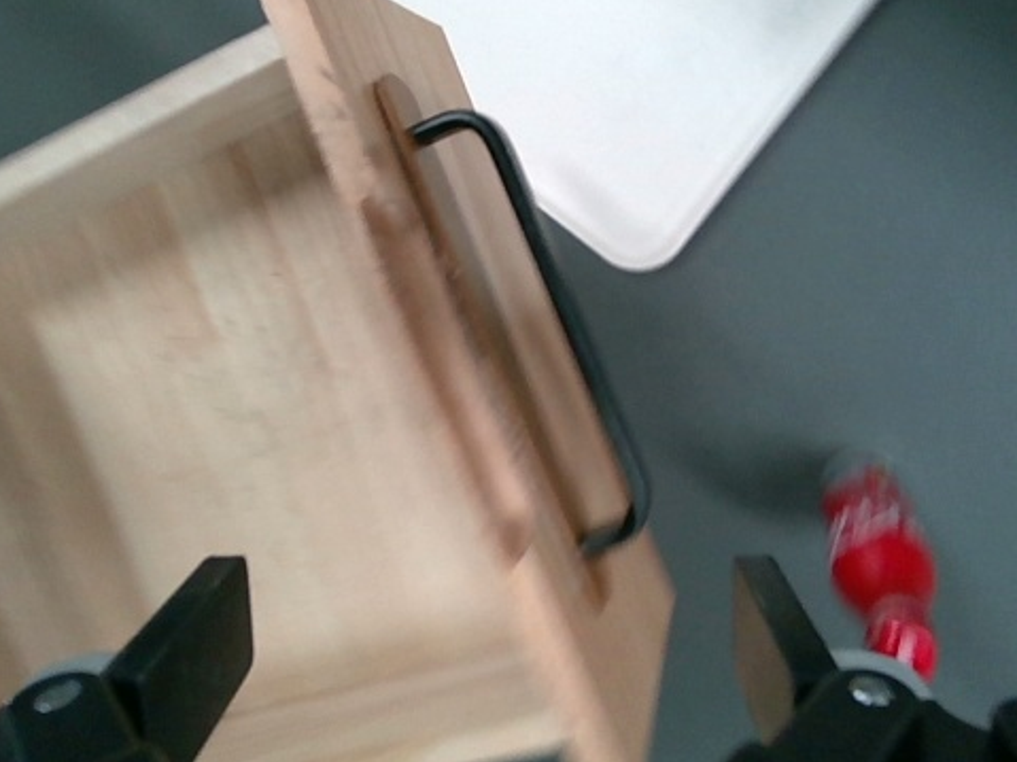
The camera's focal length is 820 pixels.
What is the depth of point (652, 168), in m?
0.536
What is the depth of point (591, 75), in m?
0.537
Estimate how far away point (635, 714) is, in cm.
25.6
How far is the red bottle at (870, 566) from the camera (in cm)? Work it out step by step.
Real size ≈ 5.0 cm
Edge pixels: (830, 571), (932, 561)
Size in the image = sqrt((932 - 830)^2 + (571 - 561)^2) = 102 px
Depth = focal length * real size / size in the image = 820 * 5.0 / 102 = 40.2 cm
